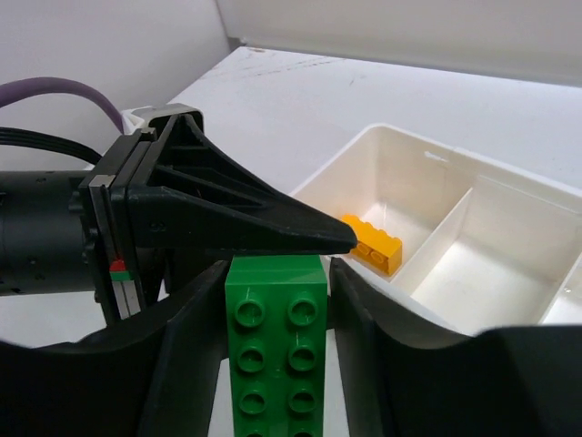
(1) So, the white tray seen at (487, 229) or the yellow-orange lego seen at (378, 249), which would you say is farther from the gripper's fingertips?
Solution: The white tray.
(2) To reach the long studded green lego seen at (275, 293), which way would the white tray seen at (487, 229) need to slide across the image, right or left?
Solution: Left.
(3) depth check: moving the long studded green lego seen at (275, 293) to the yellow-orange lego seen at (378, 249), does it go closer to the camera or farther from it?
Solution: Farther.
